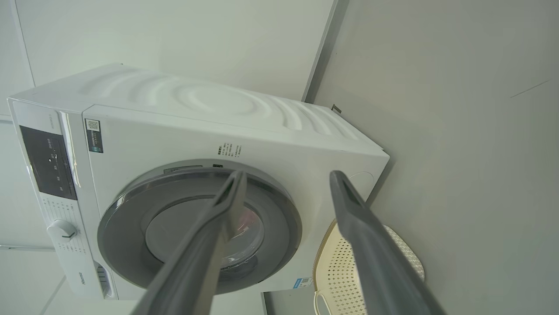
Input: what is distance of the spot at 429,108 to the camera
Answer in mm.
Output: Around 508 millimeters.
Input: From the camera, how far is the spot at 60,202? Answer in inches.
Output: 17.0 inches, roughly.
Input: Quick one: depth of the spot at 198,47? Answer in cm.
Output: It's about 83.6 centimeters away.
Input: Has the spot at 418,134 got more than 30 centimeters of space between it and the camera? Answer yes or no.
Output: yes
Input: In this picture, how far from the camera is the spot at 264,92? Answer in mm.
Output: The camera is 995 millimeters from the spot at 264,92.
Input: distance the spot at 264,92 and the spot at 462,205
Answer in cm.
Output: About 84.3 centimeters.
